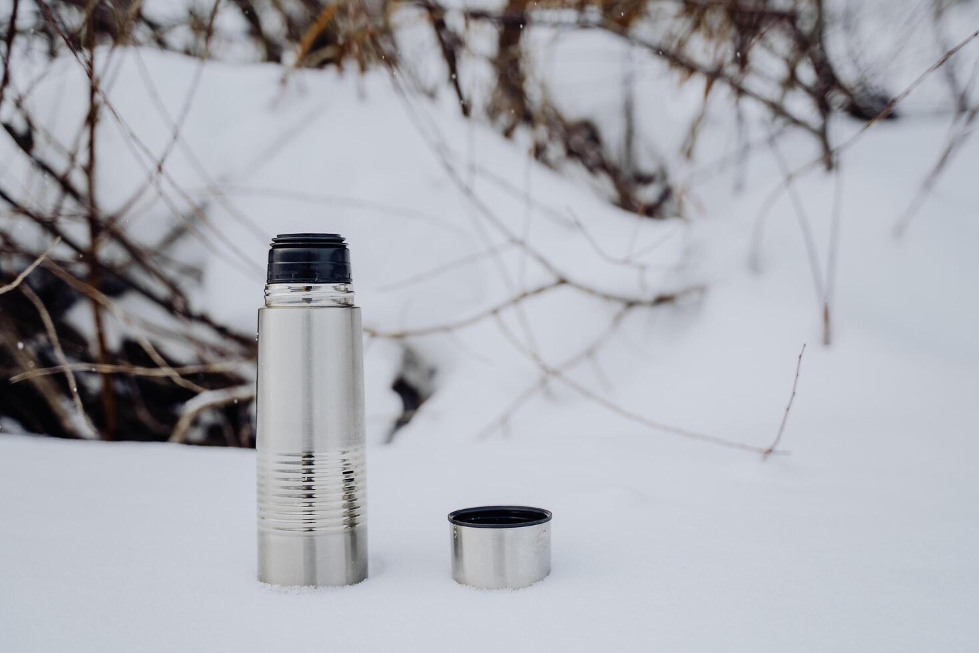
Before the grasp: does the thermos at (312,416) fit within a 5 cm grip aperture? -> no
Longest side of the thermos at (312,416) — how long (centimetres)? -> 21.9 cm
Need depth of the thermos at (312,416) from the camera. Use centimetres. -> 71.1 cm
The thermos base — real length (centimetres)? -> 6.8 cm
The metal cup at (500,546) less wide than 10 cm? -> yes
